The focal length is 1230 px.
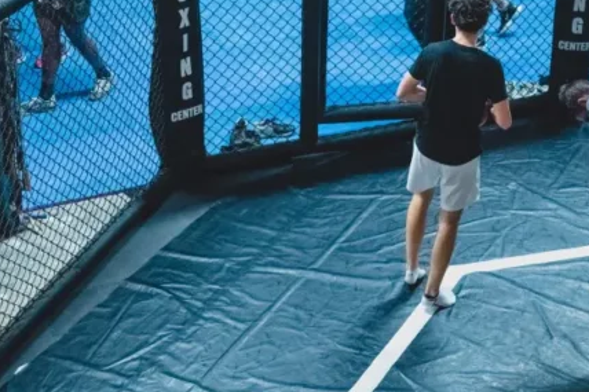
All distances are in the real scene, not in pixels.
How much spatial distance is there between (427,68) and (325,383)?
146 centimetres

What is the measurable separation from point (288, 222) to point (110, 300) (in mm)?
1101

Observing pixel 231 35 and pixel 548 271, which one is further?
pixel 231 35

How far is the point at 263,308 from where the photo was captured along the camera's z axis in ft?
19.5

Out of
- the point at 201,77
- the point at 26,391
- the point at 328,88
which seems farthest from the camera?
the point at 328,88

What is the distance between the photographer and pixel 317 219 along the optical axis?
6.64 metres

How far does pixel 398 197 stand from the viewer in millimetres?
6855

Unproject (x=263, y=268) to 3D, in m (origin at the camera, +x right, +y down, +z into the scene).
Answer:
(-0.15, 0.36, 6.23)

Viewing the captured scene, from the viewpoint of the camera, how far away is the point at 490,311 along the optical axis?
593 cm

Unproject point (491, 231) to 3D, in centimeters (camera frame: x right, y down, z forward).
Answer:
(105, 19, 655)

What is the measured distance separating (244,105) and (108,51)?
112cm

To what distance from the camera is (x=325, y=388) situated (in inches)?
214

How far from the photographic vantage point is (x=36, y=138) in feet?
27.1

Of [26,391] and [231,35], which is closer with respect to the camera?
[26,391]

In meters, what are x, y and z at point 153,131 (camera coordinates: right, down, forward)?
(-0.78, -0.36, 6.88)

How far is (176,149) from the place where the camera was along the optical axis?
6.82 meters

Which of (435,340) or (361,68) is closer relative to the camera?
(435,340)

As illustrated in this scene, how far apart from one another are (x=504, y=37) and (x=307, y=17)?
10.8 ft

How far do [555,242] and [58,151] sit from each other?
3085mm

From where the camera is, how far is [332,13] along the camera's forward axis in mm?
10274

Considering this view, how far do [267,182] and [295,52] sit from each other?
8.90 feet

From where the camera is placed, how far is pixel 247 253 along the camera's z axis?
635cm

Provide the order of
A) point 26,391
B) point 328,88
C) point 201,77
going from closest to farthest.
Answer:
point 26,391, point 201,77, point 328,88
